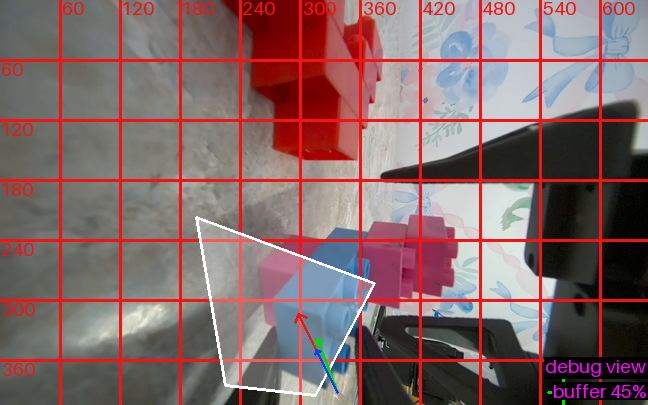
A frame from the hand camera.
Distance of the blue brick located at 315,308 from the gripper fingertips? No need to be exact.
3cm
